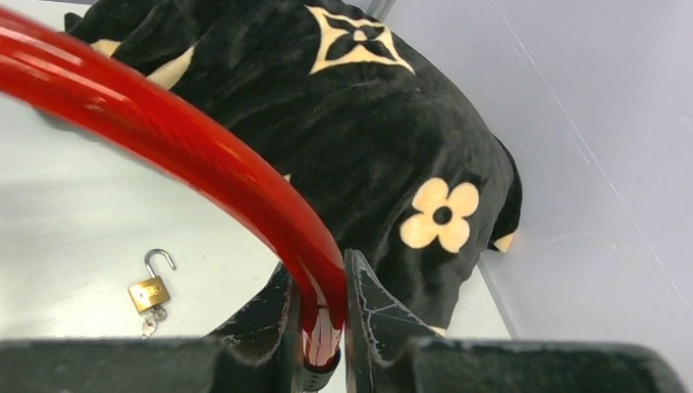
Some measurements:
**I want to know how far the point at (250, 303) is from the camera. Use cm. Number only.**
9.3

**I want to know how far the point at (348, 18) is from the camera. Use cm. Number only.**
55.9

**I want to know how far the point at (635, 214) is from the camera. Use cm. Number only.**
56.2

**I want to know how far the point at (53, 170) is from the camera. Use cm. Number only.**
52.1

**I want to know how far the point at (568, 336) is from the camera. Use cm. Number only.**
65.0

